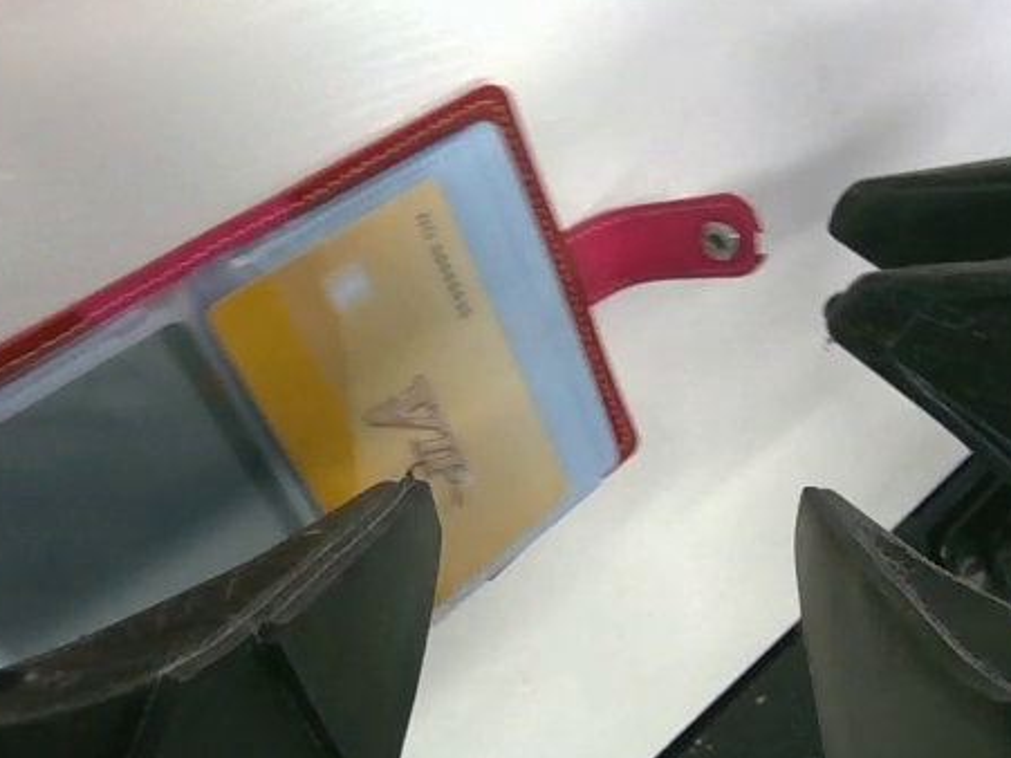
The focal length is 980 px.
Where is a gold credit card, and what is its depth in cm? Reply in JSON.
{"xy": [362, 337], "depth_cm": 19.8}
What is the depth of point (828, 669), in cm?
12.1
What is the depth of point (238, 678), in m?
0.080
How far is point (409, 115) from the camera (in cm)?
20.9
